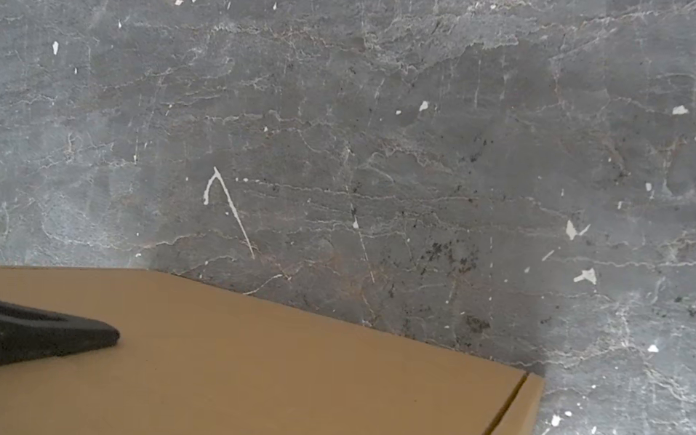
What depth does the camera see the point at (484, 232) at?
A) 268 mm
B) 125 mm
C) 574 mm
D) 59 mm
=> A)
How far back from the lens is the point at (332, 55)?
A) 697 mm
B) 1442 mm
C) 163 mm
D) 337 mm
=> D)
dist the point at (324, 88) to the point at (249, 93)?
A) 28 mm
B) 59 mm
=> B)
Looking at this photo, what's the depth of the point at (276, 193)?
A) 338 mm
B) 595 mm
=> A)
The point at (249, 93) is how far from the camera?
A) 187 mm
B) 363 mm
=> B)
